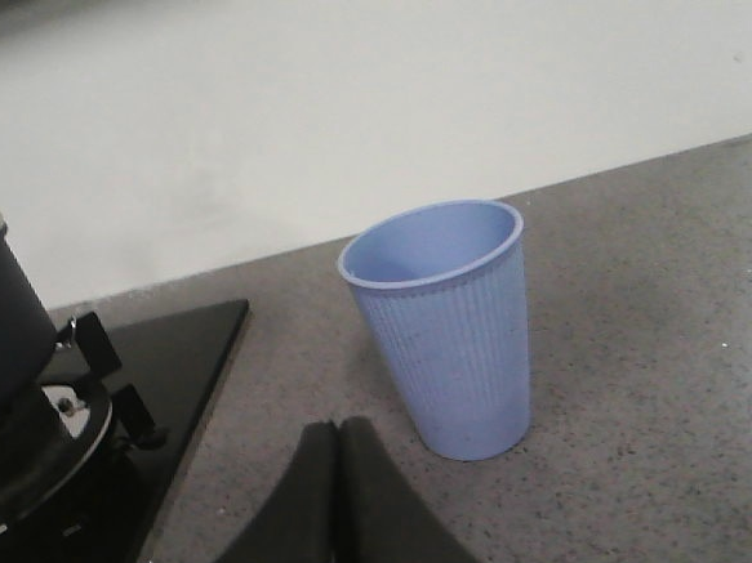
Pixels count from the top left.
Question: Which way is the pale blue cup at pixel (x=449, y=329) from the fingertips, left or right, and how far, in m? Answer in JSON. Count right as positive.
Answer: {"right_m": 0.043}

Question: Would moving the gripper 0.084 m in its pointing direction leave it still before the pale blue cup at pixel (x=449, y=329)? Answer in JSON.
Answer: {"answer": true}

